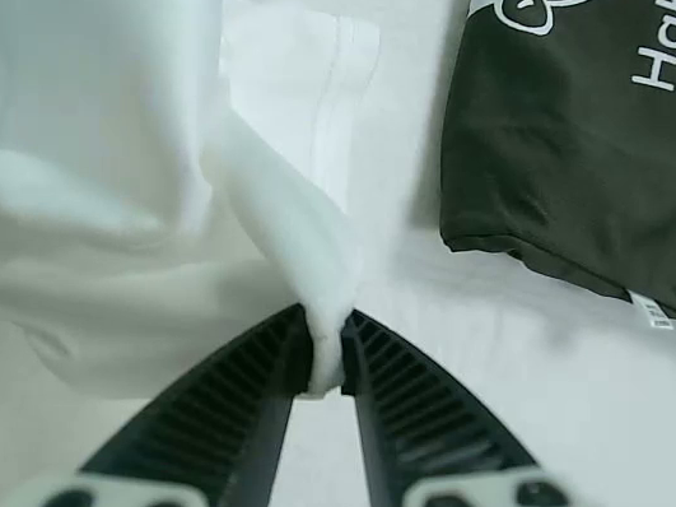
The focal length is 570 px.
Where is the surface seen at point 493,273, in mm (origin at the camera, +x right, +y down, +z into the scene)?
(64, 8, 236)

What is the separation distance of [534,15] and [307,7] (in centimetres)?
9.2

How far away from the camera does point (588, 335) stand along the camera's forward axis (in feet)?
0.788

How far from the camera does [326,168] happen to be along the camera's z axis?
0.743ft

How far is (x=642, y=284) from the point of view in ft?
0.712

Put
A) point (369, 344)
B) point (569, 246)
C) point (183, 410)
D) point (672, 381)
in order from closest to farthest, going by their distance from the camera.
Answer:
point (183, 410) < point (369, 344) < point (569, 246) < point (672, 381)

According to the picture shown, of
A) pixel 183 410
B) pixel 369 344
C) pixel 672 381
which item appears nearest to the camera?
pixel 183 410

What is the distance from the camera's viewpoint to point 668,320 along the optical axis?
215mm

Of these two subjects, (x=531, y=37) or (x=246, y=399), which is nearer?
(x=246, y=399)

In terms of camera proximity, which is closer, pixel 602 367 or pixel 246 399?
pixel 246 399

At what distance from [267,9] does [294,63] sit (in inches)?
0.94

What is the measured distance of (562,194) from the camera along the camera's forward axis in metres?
0.209

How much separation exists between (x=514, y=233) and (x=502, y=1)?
98mm

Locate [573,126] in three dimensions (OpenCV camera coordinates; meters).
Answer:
(0.090, -0.049, 0.217)

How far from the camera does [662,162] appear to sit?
232 mm

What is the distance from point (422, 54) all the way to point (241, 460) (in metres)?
0.200

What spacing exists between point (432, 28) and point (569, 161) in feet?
0.274

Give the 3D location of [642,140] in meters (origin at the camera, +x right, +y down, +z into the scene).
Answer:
(0.126, -0.047, 0.233)

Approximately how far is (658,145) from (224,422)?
0.219 meters

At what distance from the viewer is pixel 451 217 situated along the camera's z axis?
0.215 m

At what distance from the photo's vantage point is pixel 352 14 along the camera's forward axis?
238 millimetres

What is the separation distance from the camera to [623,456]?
0.775 ft
